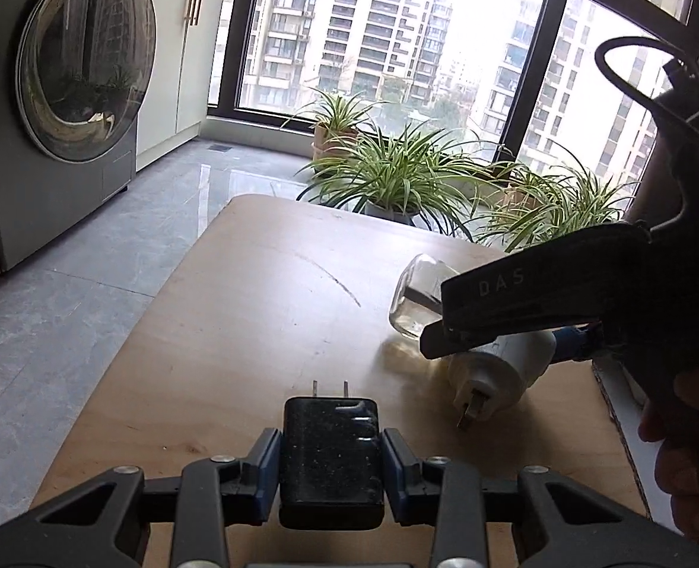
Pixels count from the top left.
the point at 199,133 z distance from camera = 1693 millimeters
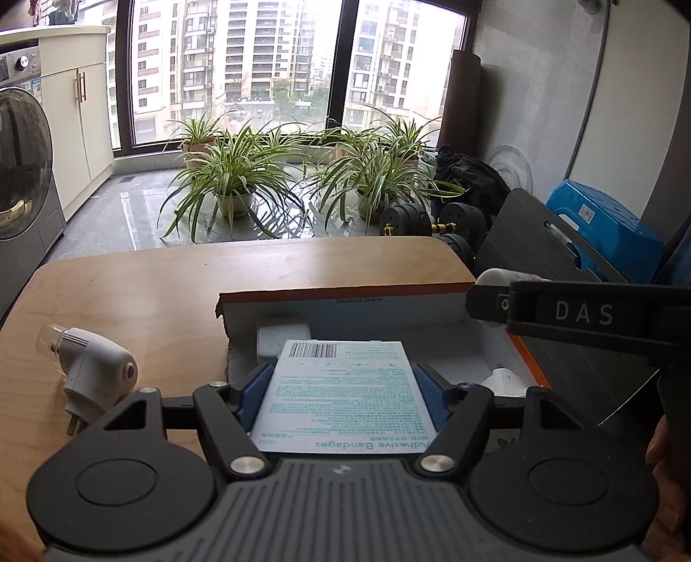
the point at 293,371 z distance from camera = 124 millimeters
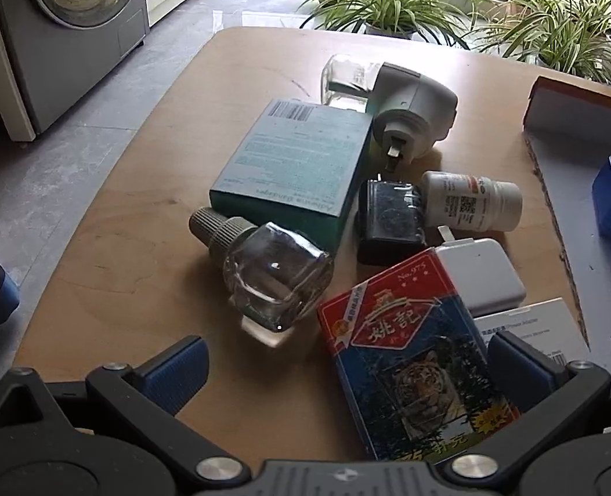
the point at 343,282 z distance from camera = 212 millimeters
